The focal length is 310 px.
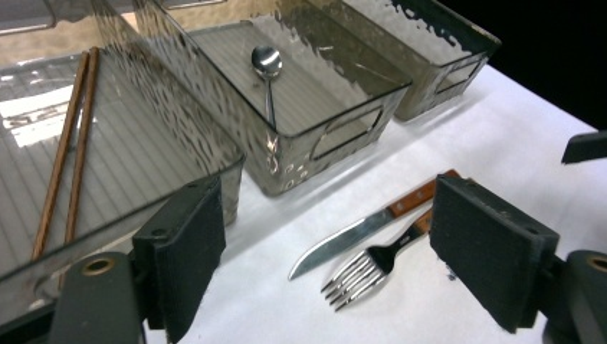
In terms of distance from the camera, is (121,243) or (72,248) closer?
(72,248)

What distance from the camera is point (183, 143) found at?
268 millimetres

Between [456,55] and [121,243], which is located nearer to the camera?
[121,243]

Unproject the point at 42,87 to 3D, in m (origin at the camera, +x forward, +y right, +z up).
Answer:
(0.286, -0.241, 0.078)

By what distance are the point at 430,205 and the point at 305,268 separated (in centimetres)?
14.1

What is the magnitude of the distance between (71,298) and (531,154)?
1.512 feet

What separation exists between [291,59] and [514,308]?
37.3 cm

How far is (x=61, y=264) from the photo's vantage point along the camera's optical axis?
0.463 feet

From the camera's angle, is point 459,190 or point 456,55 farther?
point 456,55

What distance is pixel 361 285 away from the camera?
0.23 m

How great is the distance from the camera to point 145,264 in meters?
0.07

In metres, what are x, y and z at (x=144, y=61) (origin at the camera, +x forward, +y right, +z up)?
(0.254, -0.130, 0.090)

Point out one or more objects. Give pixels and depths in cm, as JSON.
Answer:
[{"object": "metal spoon", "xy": [268, 68], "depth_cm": 35.1}, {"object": "wood-handled knife", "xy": [358, 233], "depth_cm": 25.8}]

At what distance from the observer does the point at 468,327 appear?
0.759 feet

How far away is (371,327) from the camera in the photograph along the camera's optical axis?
0.715ft

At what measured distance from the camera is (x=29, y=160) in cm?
23.8

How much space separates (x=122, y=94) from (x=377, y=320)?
302mm

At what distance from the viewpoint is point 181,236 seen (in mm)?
70
